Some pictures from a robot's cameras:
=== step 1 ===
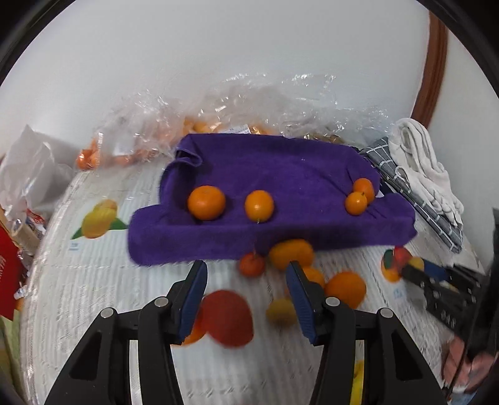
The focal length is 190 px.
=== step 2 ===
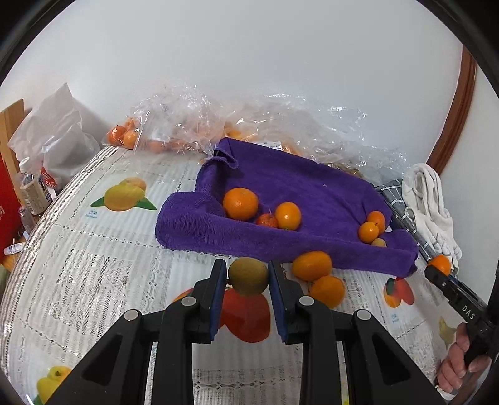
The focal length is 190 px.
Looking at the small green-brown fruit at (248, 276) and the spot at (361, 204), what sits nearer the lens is the small green-brown fruit at (248, 276).
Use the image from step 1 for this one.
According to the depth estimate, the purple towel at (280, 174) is 11.3 inches from the camera.
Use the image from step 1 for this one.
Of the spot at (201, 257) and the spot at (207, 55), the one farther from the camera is the spot at (207, 55).
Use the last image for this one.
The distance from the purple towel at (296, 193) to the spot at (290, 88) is 9.9 inches.
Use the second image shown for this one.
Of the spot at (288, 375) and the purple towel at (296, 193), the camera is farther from the purple towel at (296, 193).
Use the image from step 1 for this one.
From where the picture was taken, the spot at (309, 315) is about 2.9 inches away.
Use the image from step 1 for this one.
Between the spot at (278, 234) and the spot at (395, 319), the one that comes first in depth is the spot at (395, 319).
